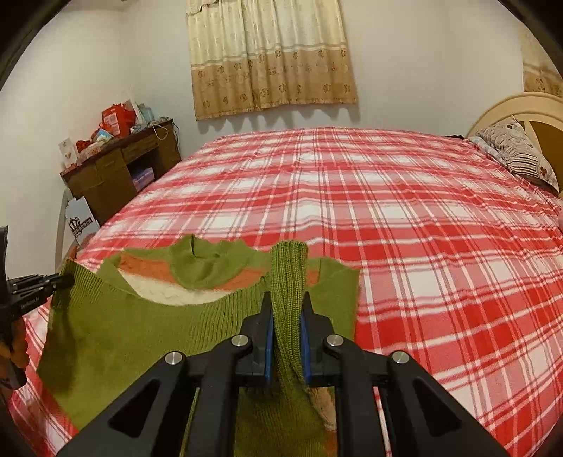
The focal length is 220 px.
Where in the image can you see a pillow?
[517, 155]

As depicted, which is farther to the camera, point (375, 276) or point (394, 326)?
point (375, 276)

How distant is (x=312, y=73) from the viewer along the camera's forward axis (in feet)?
4.452

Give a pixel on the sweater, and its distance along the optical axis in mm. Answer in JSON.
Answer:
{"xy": [141, 323], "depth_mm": 212}

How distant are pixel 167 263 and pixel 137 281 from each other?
59 millimetres

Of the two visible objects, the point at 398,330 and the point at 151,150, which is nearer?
the point at 398,330

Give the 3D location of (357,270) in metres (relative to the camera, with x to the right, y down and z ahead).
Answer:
(0.081, 0.032, 0.225)

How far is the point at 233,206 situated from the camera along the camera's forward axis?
423mm

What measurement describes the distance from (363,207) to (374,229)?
6.7cm

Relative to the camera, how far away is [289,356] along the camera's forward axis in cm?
9.1

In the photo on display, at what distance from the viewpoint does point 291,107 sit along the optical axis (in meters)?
1.626

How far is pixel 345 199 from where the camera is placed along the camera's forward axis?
398 millimetres

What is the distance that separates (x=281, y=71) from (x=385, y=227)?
1724 mm

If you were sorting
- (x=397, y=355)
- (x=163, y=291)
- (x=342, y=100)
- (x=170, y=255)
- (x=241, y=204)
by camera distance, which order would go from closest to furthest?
(x=397, y=355), (x=163, y=291), (x=170, y=255), (x=241, y=204), (x=342, y=100)

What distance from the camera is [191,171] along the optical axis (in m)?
0.669

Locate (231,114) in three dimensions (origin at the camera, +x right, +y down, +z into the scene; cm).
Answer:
(-47.4, -115.7, 168.1)

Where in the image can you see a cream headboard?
(528, 113)

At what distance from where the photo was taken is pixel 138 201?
0.540m

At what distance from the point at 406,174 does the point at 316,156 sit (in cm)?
27.4

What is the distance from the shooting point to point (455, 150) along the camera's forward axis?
0.680 m
